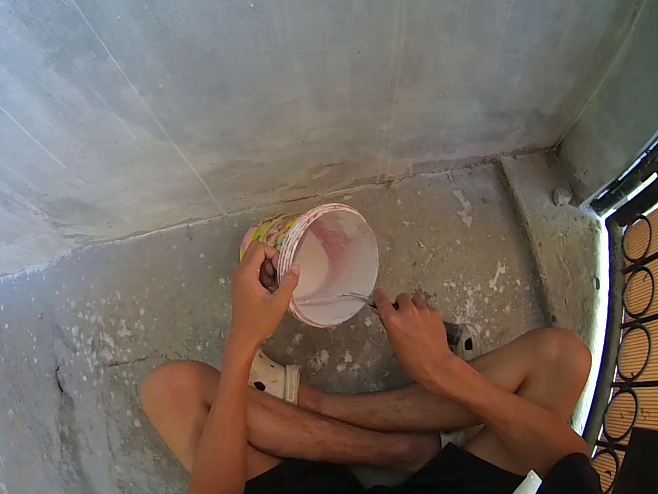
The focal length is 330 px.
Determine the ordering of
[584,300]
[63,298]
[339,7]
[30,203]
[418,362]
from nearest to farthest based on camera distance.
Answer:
[339,7], [418,362], [30,203], [584,300], [63,298]

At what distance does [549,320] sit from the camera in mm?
537

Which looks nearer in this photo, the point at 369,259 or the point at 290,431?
the point at 290,431

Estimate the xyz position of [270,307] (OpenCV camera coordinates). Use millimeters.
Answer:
(-68, 71, 373)

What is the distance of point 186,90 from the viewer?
0.329 metres

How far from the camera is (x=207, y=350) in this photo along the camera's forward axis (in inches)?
22.78

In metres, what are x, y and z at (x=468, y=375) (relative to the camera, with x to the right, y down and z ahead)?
(0.175, 0.155, 0.351)

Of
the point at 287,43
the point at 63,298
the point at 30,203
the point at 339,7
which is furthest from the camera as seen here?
the point at 63,298

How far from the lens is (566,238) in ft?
1.868

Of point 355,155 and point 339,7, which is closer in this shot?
point 339,7

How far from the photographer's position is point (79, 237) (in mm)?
581

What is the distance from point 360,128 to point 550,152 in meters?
0.510

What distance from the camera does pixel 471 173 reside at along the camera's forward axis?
64.2cm

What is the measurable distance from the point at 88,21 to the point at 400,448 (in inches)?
27.11

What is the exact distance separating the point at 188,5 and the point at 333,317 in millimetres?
432

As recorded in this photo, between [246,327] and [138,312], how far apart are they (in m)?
0.389

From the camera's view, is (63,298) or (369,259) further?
(63,298)

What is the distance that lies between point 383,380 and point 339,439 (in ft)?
0.514

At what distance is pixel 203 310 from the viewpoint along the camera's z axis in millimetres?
602

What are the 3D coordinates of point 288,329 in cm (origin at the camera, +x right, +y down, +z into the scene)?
(-7.2, 15.2, 58.6)

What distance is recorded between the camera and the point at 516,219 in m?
0.609

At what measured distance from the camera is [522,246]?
601mm

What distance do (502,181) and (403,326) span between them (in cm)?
45.2
